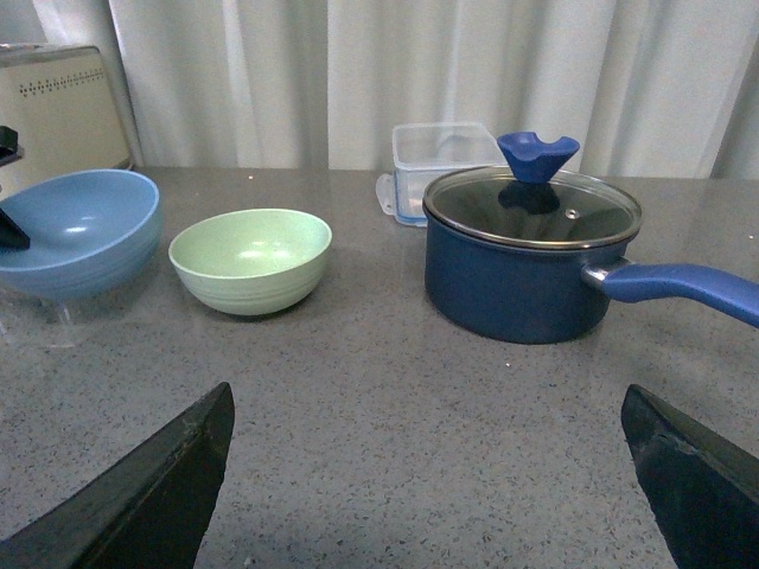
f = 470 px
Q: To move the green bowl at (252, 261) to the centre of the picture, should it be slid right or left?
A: Right
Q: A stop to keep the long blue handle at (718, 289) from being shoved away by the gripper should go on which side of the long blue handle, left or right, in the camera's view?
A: Right
